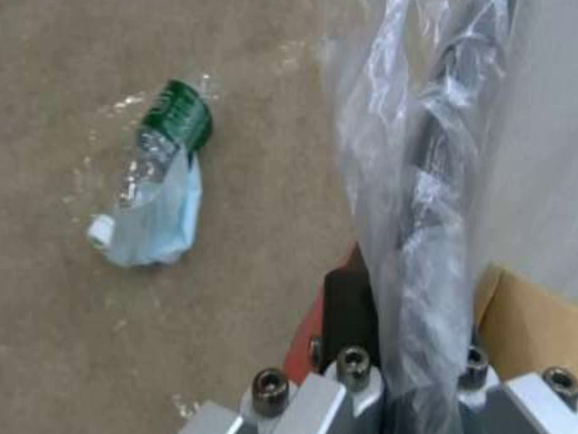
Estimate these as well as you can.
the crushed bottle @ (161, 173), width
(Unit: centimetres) 7.6 centimeters
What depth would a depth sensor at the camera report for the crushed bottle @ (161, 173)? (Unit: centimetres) 39.7 centimeters
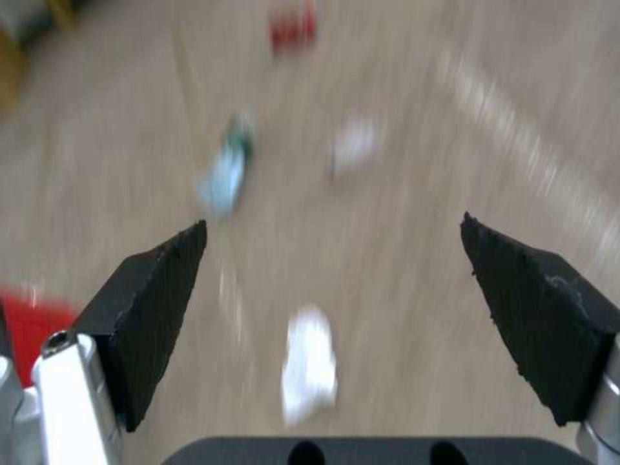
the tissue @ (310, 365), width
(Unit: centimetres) 8.5 centimeters
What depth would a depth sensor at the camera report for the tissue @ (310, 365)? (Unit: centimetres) 47.3 centimeters
